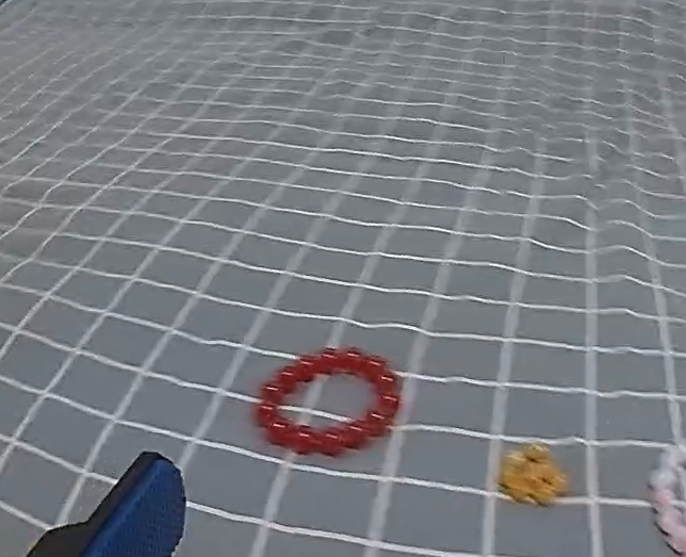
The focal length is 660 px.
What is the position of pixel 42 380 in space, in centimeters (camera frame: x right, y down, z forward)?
(-17.8, 5.8, 35.2)

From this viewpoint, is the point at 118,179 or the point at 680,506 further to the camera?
the point at 118,179

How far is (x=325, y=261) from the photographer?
0.45 m

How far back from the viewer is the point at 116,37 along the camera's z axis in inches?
34.10

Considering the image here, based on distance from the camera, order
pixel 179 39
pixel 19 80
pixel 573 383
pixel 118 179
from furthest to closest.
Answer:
pixel 179 39 > pixel 19 80 > pixel 118 179 > pixel 573 383

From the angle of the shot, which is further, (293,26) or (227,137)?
(293,26)

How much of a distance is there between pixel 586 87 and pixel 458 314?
441 mm

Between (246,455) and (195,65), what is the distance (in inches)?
22.83

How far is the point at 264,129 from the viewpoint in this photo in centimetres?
62.0

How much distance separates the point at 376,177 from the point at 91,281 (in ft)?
0.81

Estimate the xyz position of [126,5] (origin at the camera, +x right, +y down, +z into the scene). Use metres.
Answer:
(-0.360, -0.427, 0.947)

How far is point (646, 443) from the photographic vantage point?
30.6cm

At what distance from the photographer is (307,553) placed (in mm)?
269

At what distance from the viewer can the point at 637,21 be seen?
0.80m

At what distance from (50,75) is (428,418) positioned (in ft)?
2.31

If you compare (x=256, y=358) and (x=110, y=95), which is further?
(x=110, y=95)

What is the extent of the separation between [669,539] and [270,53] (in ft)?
2.31

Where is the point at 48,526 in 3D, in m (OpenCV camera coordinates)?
(-0.146, 0.117, 0.279)

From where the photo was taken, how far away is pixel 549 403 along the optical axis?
0.34 metres

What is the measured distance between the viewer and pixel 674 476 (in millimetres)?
279

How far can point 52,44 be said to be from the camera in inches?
34.18

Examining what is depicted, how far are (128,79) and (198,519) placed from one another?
1.997 feet

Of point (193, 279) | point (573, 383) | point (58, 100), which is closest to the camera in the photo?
point (573, 383)
